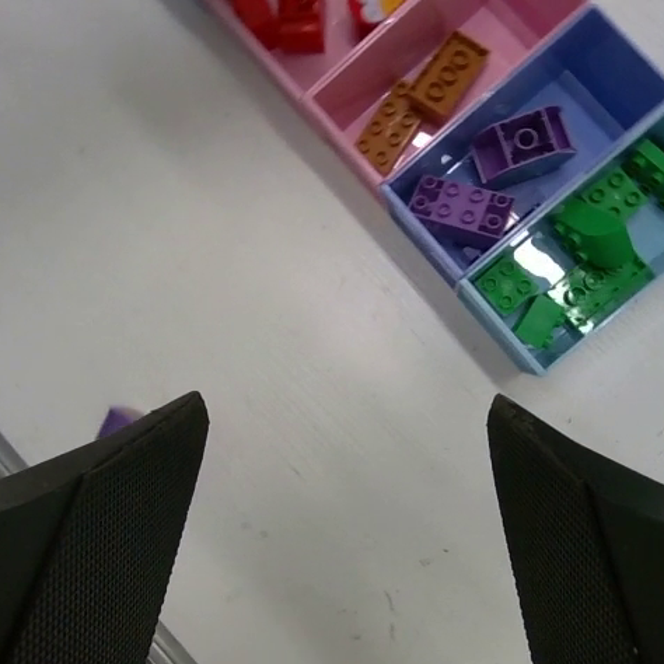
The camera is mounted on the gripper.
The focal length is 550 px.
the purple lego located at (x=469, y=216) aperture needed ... 3.6 centimeters
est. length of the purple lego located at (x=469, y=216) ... 6.3 centimeters
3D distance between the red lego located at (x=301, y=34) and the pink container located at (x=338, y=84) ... 7.6 centimeters
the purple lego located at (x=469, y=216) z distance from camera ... 34.4 centimeters
